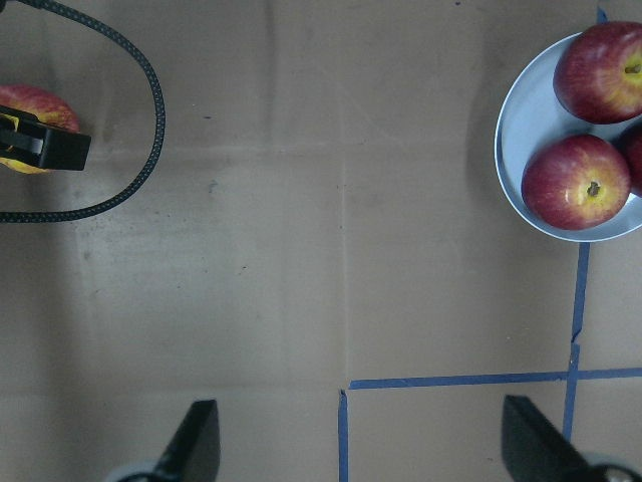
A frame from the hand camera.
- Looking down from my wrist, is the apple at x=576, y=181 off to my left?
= No
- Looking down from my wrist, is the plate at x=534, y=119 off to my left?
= No
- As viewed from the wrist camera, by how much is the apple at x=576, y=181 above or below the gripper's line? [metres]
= 0.084 up
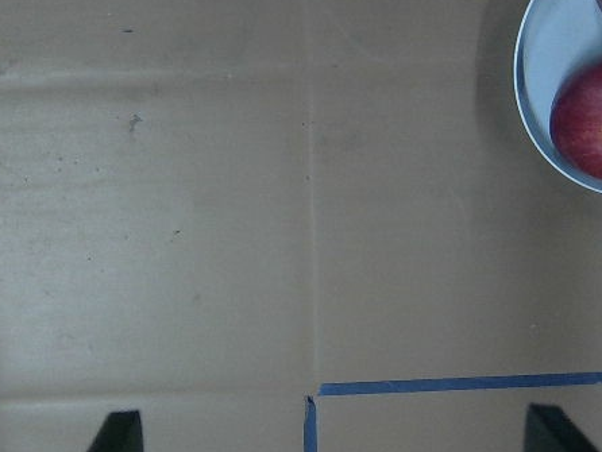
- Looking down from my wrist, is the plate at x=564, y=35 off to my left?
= No
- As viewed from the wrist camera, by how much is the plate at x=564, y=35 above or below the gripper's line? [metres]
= 0.139 up
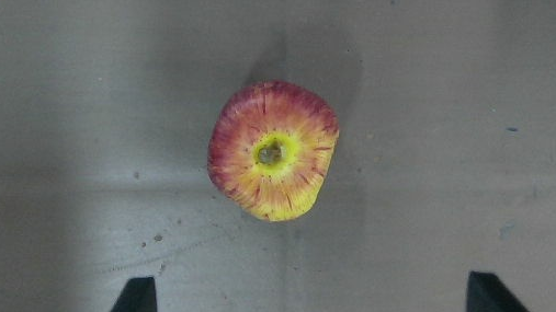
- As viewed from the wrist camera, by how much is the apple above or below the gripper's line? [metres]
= 0.037 up
